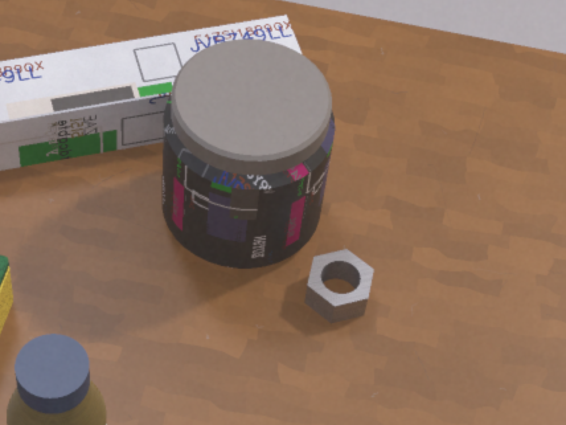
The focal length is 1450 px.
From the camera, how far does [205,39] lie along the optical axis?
81.6 centimetres

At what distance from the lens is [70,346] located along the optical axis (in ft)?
1.927

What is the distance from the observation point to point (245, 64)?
73.5 cm

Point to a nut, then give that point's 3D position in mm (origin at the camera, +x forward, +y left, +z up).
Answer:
(339, 270), at (771, -30, -31)

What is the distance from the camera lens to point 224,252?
75.8 centimetres

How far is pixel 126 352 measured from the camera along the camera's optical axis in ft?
2.424

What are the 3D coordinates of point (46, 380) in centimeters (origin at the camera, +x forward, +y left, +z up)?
(57.7, 9.5, -6.7)

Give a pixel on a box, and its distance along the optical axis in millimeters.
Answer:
(83,95), 784 millimeters

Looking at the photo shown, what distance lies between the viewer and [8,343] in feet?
2.415

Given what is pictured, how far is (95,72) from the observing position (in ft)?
2.607

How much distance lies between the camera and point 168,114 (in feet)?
2.410

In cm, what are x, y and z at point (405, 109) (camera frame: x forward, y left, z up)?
(85.2, -7.1, 6.0)

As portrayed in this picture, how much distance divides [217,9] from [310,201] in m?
0.192
